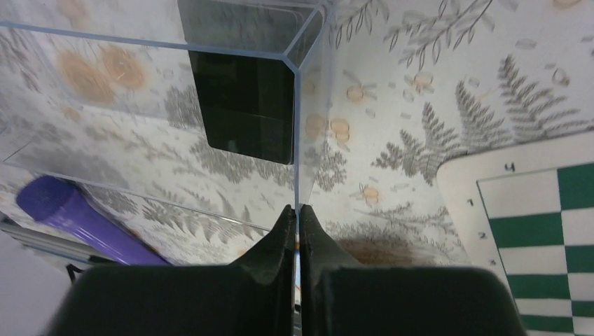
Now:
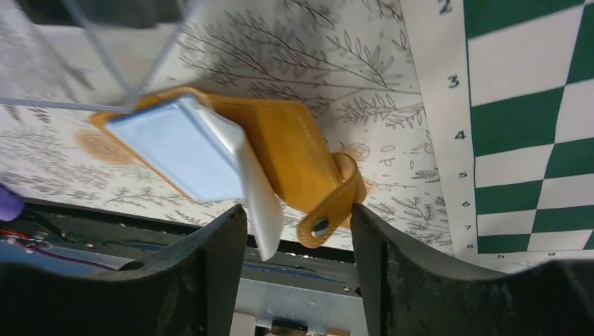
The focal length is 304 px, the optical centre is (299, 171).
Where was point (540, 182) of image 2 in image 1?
[571, 318]
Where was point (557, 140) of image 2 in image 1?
[573, 297]
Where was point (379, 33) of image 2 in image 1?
[444, 238]
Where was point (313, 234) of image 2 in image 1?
out of view
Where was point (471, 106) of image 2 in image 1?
[506, 273]
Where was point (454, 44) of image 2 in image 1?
[490, 248]
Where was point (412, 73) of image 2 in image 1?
[466, 255]
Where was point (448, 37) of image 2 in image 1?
[486, 246]
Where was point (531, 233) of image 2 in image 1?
out of view
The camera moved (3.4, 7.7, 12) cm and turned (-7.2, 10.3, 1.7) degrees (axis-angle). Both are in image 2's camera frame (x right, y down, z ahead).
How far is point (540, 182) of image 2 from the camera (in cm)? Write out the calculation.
Match in image 1: (571, 318)
Lens distortion: small
With the camera's turn undone = (571, 318) rotated by (7.2, -10.3, -1.7) degrees = (479, 253)
Shift in y = 253 − 182 = 71 px
Pixels from centre = 253 − 171 = 82 px
Depth = (focal length × move down − pixels from centre × move ahead) / shift = (304 × 7.7 − 82 × 12) / 71 = (2340.8 − 984) / 71 = 1356.8 / 71 = 19.1 cm
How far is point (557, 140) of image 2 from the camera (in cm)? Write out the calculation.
Match in image 1: (573, 297)
Lens distortion: small
With the camera's turn undone = (573, 297) rotated by (7.2, -10.3, -1.7) degrees = (482, 236)
Shift in y = 236 − 140 = 96 px
Pixels from centre = 236 − 171 = 65 px
Depth = (focal length × move down − pixels from centre × move ahead) / shift = (304 × 7.7 − 65 × 12) / 96 = (2340.8 − 780) / 96 = 1560.8 / 96 = 16.3 cm
